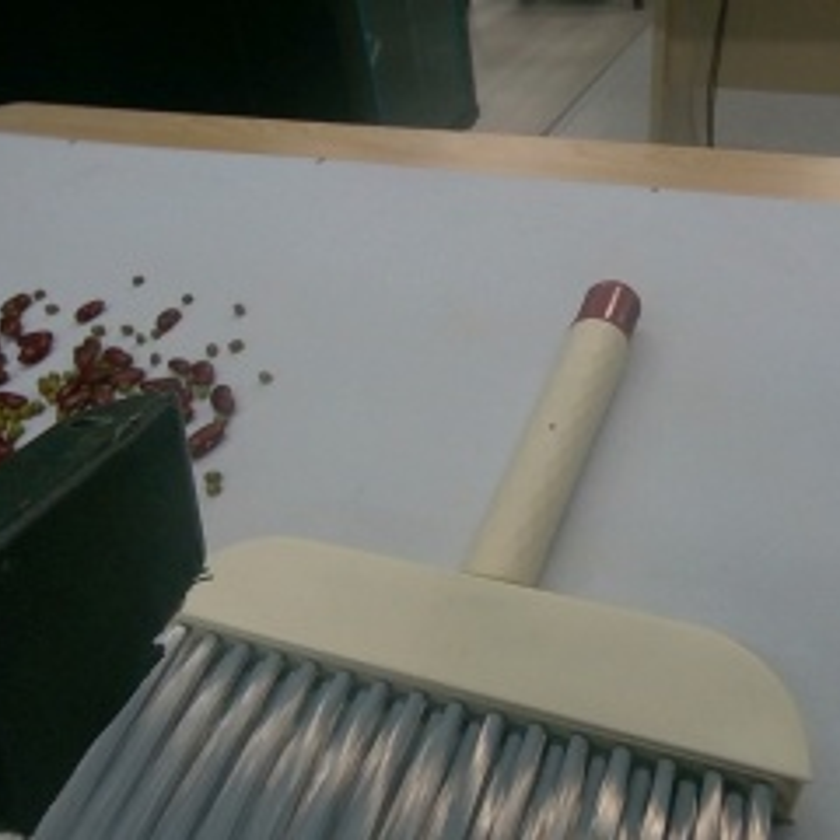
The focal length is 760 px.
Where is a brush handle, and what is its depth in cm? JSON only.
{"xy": [530, 498], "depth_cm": 22.2}
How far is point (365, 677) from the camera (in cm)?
19.0
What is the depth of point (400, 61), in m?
1.73
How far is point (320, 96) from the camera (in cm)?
153.9
